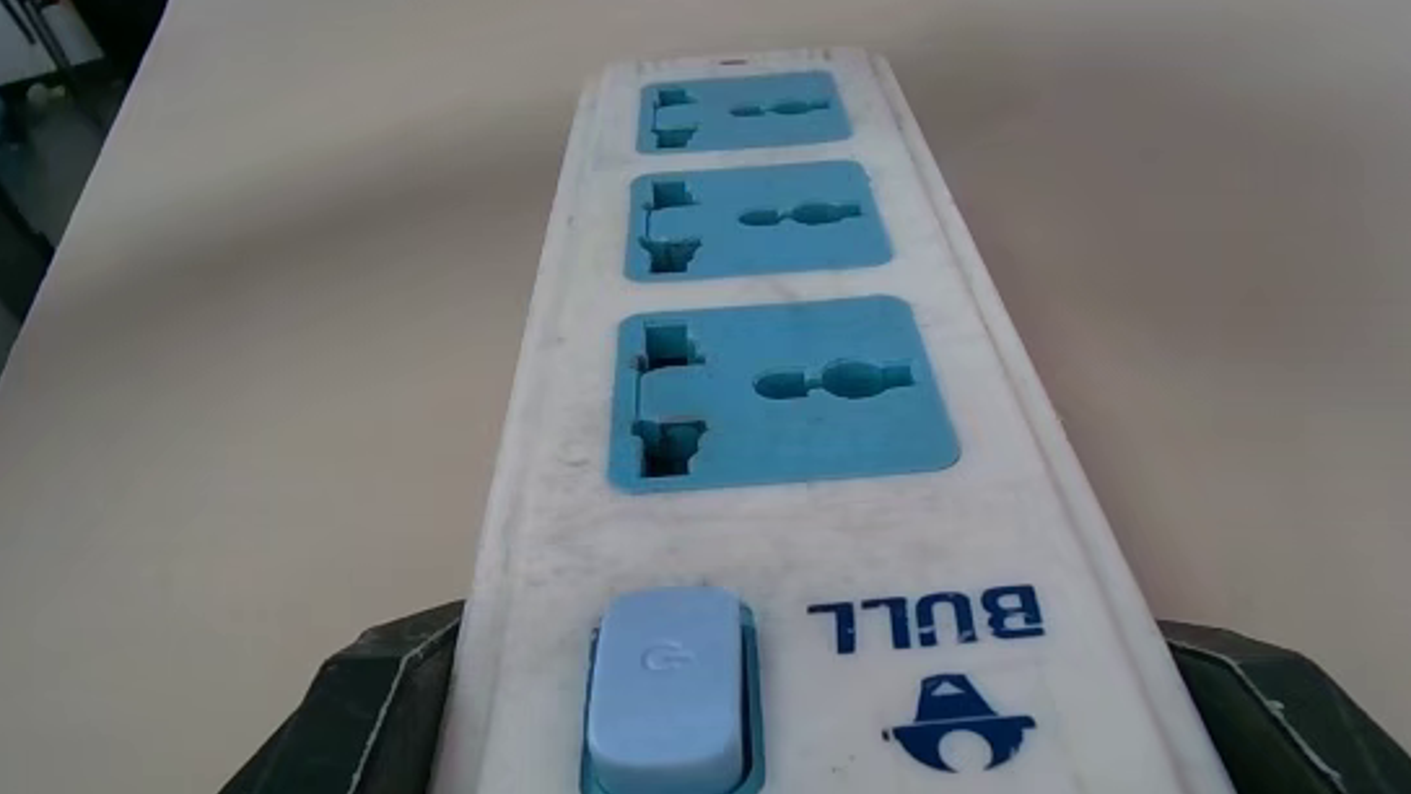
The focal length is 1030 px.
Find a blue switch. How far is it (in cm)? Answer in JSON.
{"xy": [662, 696], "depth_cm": 6.9}
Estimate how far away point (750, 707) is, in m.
0.07
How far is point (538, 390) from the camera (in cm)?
10.6
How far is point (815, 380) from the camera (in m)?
0.10
